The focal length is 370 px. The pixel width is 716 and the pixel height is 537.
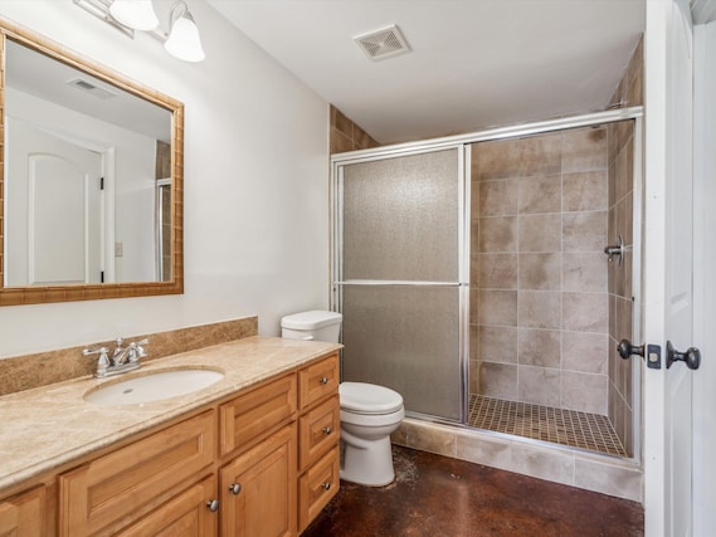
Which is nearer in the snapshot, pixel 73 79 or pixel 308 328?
pixel 73 79

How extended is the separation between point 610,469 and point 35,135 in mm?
2823

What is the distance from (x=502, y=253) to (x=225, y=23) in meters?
2.48

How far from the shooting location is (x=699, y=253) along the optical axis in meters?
1.16

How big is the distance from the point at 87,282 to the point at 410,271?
1.73 metres

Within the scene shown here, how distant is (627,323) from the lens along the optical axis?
215 cm

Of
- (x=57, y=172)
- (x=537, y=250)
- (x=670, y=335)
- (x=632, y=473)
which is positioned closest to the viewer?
(x=670, y=335)

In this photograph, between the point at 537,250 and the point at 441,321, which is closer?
the point at 441,321

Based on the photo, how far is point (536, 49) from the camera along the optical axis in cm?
204

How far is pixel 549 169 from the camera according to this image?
289cm

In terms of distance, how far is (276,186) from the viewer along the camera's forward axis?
214 cm

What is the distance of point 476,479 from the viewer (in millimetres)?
2031

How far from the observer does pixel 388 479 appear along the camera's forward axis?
1.97 metres

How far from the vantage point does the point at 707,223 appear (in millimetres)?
1146

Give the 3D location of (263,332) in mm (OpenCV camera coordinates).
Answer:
(-530, 359, 2028)

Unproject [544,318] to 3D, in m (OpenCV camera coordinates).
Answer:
(1.46, 0.40, 2.92)

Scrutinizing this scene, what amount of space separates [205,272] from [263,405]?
743 mm

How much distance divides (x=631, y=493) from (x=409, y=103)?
2669mm

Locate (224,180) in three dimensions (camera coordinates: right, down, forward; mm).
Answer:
(-657, -432, 1775)

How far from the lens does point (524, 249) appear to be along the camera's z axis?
297 cm

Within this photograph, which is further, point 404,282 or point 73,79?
point 404,282

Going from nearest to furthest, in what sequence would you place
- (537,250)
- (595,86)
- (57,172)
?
(57,172), (595,86), (537,250)

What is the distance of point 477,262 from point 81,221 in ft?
9.00
